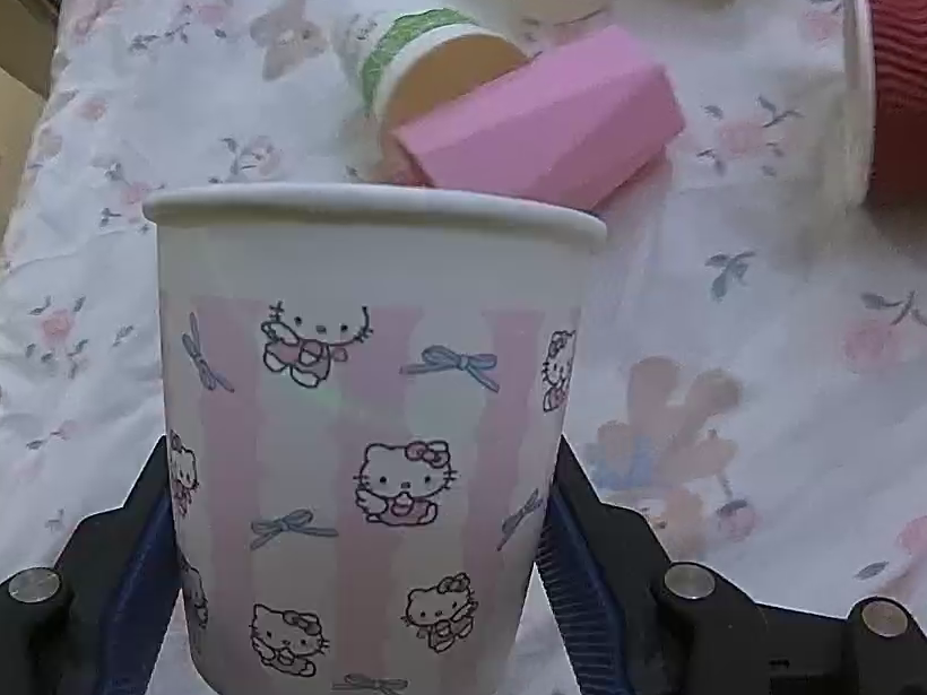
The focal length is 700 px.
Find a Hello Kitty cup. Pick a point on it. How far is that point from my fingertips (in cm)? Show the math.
Where the fingertips would meet: at (367, 465), depth ≈ 12.9 cm
Hello Kitty cup: at (366, 349), depth ≈ 7.7 cm
Forward = object depth - fingertip depth = 7.7 - 12.9 = -5.2 cm
Right of the fingertips ≈ 0.0 cm
Down from the fingertips ≈ -2.8 cm
Straight-line distance = √(forward² + right² + down²) = √((-5.2)² + 0.0² + (-2.8)²) = 5.9 cm
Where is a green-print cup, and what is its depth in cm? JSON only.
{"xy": [410, 53], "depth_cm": 24.9}
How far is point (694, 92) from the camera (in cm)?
26.0
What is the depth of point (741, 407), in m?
0.20
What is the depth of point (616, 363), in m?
0.23
